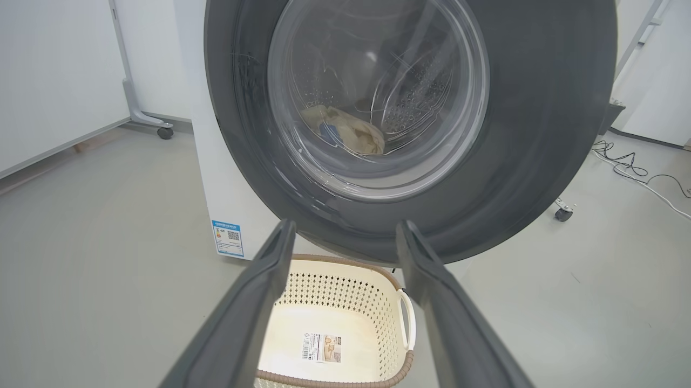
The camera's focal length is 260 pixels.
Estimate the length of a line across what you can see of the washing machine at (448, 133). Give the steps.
True span ≈ 55.9 cm
Endpoints: (194, 133), (596, 133)
Span in pixels = 596 - 194 = 402 px
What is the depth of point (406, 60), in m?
0.417
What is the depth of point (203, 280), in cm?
62.4
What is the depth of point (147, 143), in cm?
114.6
